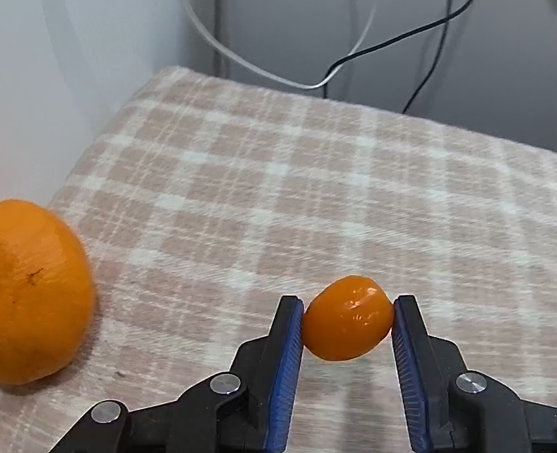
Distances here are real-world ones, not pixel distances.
how far point x=103, y=224 from point x=286, y=77 Answer: 12.5 inches
I need to know which of point x=247, y=204 and point x=286, y=77 is farther from the camera. Answer: Point x=286, y=77
Find how much deeper point x=244, y=8 is than point x=444, y=204 in this image. Answer: 6.7 inches
whats closer to the camera point x=103, y=224 or point x=504, y=391 Answer: Point x=504, y=391
What's the length of the vector from point x=444, y=204 to point x=74, y=60? Answer: 9.2 inches
Kindly provide the distance between point x=247, y=204 and point x=244, y=8. Answer: 11.3 inches
